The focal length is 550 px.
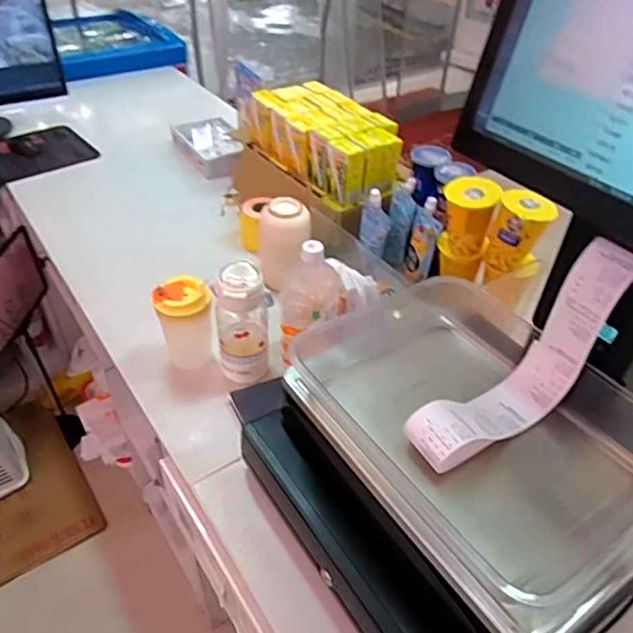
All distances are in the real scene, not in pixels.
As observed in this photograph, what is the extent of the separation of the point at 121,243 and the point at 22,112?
661 mm

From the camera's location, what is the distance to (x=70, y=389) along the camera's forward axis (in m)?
1.52

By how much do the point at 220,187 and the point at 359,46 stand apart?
1680 mm

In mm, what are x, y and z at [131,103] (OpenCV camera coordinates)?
(-518, -594, 1557)

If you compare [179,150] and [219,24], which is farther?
[219,24]

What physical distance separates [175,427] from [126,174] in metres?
0.74

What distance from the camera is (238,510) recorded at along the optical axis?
26.98 inches

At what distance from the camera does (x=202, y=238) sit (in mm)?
1142

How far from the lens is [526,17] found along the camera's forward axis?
0.52 m

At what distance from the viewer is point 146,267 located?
41.80 inches

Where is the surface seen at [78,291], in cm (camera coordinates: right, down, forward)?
(-42.2, -4.3, 96.7)

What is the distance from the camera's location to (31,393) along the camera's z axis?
1.57 meters

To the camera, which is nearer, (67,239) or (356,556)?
(356,556)

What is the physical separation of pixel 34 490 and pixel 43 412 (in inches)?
9.38

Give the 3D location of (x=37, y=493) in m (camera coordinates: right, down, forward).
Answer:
(-0.744, 0.473, 1.420)

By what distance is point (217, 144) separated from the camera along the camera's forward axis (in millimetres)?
1338

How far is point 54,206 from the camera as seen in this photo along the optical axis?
3.769ft

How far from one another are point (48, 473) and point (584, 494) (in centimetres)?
139.2

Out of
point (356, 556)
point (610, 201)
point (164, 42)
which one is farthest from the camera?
point (164, 42)

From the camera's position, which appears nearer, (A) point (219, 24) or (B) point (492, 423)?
(B) point (492, 423)

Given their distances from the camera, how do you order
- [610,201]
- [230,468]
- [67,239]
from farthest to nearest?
[67,239] → [230,468] → [610,201]

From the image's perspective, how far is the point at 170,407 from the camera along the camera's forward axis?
0.79 meters

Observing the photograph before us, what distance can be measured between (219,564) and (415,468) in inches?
11.80
